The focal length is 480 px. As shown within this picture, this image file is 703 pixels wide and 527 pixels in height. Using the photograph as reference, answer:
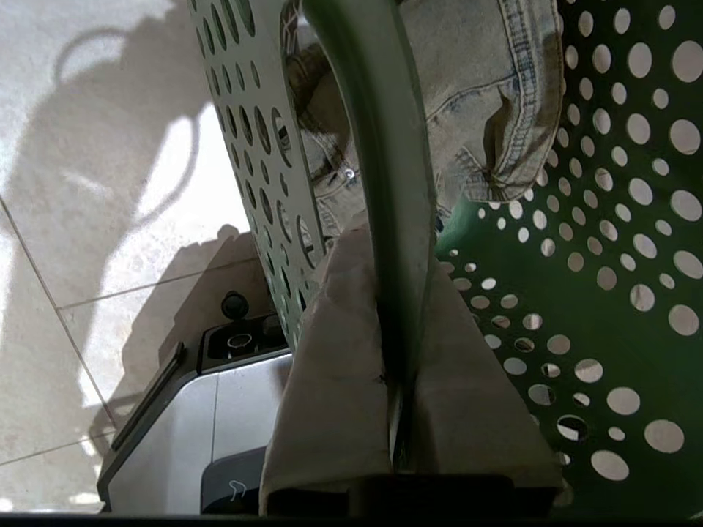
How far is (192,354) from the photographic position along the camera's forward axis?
42.9 cm

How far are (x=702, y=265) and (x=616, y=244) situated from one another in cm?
4.3

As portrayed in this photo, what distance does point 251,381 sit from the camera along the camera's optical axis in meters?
0.412

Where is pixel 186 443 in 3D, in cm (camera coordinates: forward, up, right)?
(42.7, -16.6, -15.2)

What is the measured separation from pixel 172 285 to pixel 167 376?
246 millimetres

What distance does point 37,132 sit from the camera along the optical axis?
52.5 centimetres

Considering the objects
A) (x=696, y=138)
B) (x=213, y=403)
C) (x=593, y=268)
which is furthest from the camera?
(x=213, y=403)

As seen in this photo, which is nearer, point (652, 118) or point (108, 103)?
point (652, 118)

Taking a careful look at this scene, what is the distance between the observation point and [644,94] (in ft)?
0.715

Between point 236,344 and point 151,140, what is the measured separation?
293mm

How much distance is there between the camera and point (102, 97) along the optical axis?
53.1 centimetres

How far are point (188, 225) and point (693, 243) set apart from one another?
54.8cm

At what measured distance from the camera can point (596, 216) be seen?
0.844 ft

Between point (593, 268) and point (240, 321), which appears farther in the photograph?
point (240, 321)

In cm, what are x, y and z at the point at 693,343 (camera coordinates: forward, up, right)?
(21.2, -3.6, 15.1)

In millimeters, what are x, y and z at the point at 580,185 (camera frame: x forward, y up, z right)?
(263, 43, 125)

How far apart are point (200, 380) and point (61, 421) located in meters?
0.443

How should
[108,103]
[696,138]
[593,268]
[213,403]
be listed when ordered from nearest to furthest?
[696,138] < [593,268] < [213,403] < [108,103]

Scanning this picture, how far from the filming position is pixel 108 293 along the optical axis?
0.629 m

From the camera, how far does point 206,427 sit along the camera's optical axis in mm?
423

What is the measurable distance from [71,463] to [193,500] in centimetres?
39.5

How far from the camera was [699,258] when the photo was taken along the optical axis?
210 millimetres
